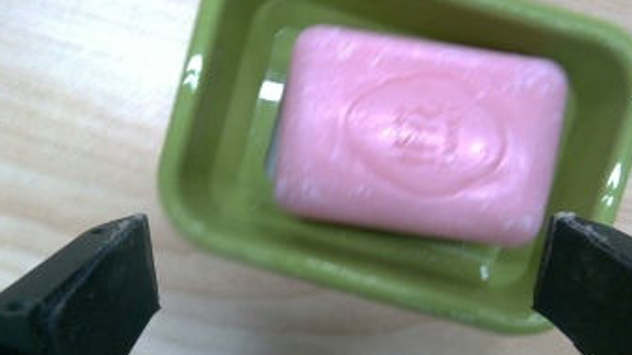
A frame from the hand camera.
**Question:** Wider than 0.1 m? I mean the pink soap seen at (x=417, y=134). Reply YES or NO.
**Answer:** NO.

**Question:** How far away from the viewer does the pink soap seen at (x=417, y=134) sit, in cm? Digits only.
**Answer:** 10

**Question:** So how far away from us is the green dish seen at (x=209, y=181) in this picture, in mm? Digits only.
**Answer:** 130

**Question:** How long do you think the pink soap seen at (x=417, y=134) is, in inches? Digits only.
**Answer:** 3

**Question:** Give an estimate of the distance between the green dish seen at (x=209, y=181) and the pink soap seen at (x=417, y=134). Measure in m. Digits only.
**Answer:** 0.07

